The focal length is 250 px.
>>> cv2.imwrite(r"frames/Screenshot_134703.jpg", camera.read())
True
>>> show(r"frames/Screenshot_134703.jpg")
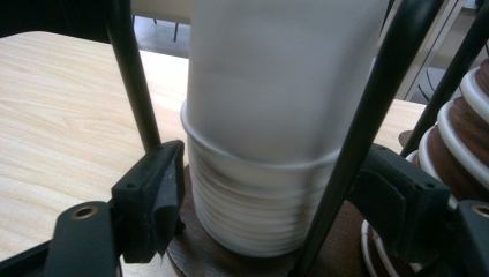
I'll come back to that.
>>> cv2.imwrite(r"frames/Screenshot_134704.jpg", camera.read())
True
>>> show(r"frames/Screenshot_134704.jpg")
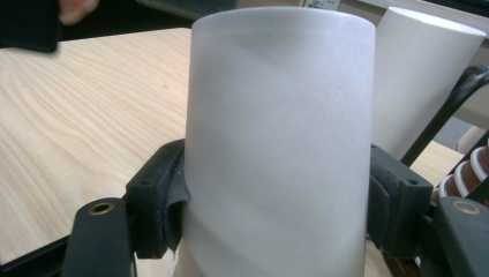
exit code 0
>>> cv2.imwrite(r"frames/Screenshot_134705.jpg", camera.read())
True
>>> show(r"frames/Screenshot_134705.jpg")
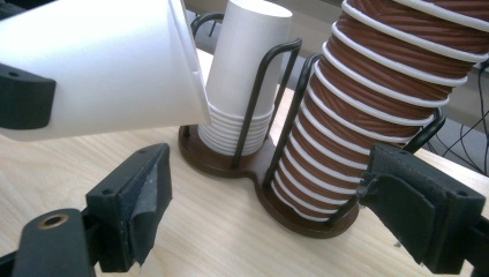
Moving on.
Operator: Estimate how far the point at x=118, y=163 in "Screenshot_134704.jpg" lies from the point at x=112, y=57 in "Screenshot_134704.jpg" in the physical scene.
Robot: 22.6 cm
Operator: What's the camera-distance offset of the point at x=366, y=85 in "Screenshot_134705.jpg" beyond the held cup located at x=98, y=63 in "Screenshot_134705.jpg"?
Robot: 3.8 cm
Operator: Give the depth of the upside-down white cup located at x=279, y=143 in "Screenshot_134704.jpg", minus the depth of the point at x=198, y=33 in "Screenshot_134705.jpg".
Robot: -225.0 cm
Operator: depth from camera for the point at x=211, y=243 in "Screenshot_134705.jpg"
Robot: 19.8 cm
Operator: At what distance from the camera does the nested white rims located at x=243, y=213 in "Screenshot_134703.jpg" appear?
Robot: 9.1 cm
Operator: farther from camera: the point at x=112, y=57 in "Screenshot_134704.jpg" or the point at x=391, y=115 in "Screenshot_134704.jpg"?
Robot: The point at x=112, y=57 in "Screenshot_134704.jpg"
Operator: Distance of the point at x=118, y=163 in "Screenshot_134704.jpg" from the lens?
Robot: 21.4 cm
